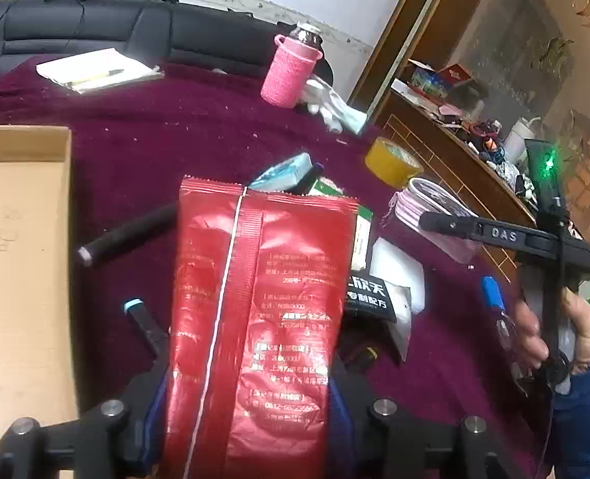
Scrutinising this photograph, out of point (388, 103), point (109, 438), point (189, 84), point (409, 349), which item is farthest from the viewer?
point (388, 103)

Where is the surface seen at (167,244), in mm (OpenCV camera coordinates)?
(-102, 3, 240)

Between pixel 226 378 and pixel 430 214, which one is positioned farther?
pixel 430 214

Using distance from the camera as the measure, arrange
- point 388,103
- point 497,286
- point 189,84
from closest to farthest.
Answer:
point 497,286, point 189,84, point 388,103

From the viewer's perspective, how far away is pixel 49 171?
23.0cm

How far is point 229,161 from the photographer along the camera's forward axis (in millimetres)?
374

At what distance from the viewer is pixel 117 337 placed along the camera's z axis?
0.548ft

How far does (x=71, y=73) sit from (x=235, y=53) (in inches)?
44.52

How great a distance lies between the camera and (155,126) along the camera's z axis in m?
0.367

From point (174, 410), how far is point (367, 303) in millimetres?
174

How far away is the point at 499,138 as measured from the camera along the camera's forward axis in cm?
106.3

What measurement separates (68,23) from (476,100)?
73.87 inches

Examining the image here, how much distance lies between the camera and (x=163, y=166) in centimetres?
31.1

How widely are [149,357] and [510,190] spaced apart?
3.867ft

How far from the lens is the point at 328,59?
176.1 cm

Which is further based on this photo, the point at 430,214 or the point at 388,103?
the point at 388,103

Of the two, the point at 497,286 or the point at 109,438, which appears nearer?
the point at 109,438

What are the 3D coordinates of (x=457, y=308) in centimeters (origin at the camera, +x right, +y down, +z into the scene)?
(21.6, 8.5, 36.8)

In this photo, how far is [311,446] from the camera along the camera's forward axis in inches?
3.11

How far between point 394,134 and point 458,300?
4.089ft

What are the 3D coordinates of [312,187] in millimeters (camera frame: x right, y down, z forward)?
(18, -54, 321)

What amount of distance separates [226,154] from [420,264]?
0.274m

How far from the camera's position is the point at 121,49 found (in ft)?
3.460
